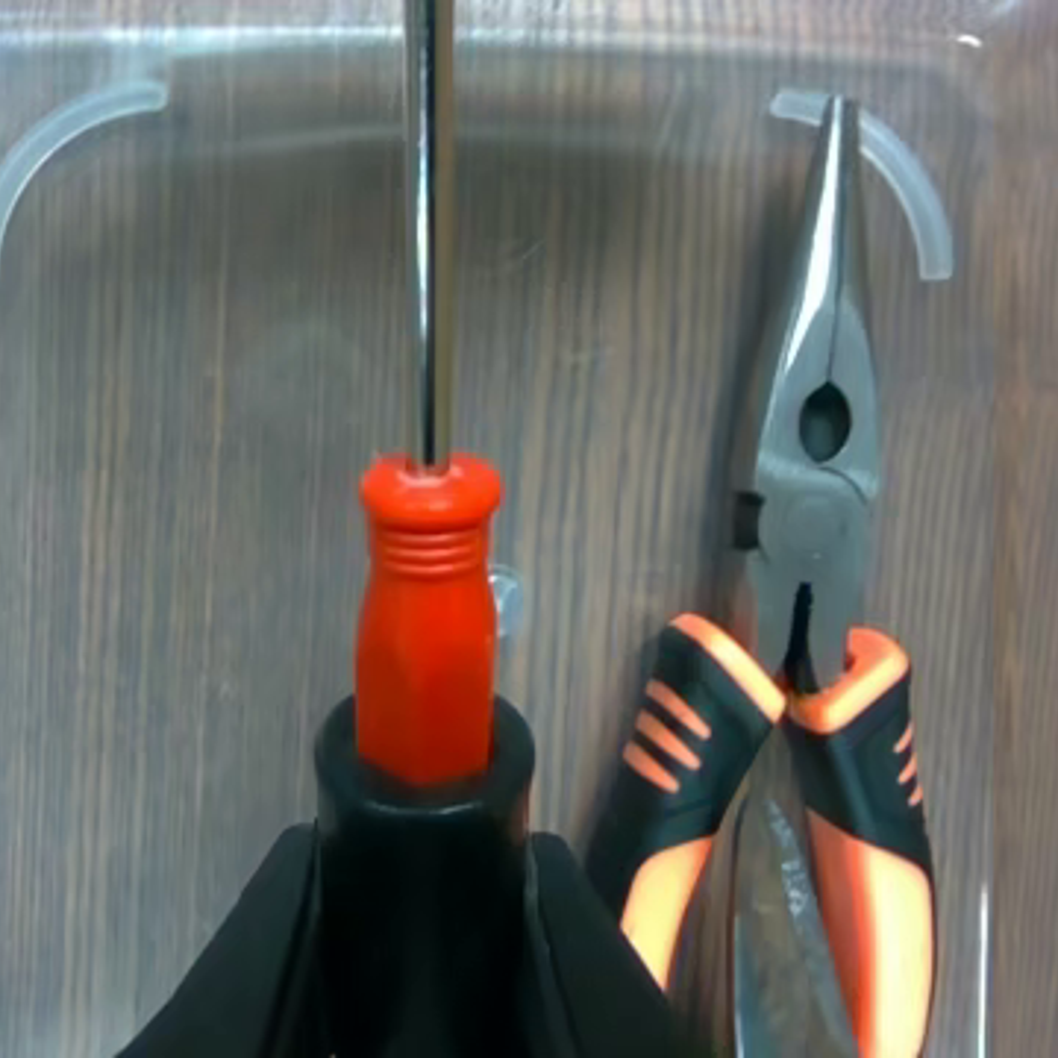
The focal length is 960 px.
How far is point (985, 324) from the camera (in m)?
0.15
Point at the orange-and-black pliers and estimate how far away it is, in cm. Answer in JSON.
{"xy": [818, 674], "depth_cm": 13.3}
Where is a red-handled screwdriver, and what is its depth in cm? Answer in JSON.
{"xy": [433, 489], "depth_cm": 7.2}
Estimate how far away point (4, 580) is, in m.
0.14
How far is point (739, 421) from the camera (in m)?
0.14
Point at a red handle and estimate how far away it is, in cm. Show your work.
Position in the image: (424, 627)
Edges: (421, 786), (432, 475)
Apparent span = √((432 - 421)² + (786 - 475)²) = 311 px
Real span ≈ 2.4 cm
Distance from the camera = focal length × real span / apparent span = 960 × 2.4 / 311 = 7.4 cm
